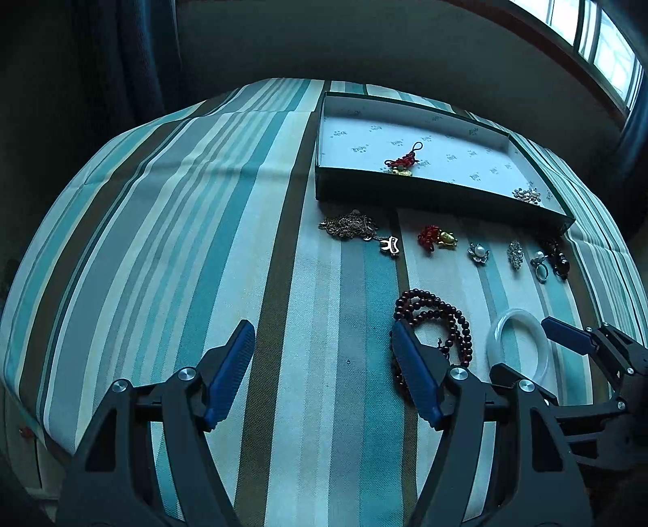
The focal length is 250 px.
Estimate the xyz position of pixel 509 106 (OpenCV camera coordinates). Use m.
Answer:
(0.688, -0.576, 0.589)

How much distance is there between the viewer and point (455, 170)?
26.3cm

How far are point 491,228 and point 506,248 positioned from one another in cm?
2.7

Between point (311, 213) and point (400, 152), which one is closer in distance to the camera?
point (311, 213)

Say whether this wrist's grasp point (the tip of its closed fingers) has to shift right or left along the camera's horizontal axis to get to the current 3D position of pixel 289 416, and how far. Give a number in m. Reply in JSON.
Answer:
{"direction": "left", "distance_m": 0.019}

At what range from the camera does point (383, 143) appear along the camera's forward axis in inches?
10.97

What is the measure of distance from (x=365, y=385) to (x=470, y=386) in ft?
0.250

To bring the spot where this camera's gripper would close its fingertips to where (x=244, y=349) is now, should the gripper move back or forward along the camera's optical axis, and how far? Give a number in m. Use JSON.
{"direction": "back", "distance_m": 0.028}

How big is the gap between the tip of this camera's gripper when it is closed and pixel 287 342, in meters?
0.029

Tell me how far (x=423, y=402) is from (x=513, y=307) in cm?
15.3

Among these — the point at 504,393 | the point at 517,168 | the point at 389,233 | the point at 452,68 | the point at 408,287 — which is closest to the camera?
the point at 504,393

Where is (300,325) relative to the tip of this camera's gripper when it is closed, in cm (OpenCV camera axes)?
(-1.4, 0.4, 2.0)

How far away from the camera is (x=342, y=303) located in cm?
16.1

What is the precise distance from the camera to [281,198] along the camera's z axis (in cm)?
21.3

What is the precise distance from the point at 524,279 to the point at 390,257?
0.141 metres

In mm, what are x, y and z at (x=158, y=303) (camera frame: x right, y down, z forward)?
(-119, 29, 150)

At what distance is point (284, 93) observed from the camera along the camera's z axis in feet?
1.402

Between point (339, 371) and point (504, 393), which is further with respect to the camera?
point (339, 371)

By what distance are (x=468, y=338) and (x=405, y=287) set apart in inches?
2.29

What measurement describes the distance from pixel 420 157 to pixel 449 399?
0.907 ft

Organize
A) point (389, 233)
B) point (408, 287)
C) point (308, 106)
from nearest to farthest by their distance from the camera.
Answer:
point (408, 287) < point (389, 233) < point (308, 106)

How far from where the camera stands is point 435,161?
26.8 centimetres

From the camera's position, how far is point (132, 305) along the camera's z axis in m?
0.146

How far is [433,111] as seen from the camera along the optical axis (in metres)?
0.306

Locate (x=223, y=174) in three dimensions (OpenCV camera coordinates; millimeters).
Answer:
(-101, -89, 229)

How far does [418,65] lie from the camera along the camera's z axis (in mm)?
569

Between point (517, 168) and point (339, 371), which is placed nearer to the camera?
point (339, 371)
